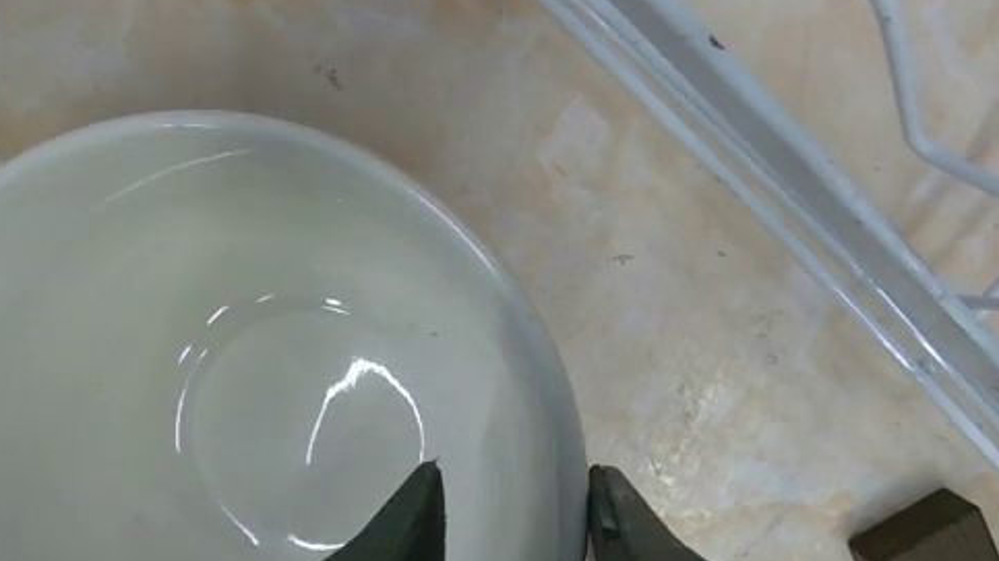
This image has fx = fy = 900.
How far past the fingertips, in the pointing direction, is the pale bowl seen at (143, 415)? 2.9cm or so.
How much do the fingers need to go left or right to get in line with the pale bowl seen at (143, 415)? Probably 7.6cm to the left.
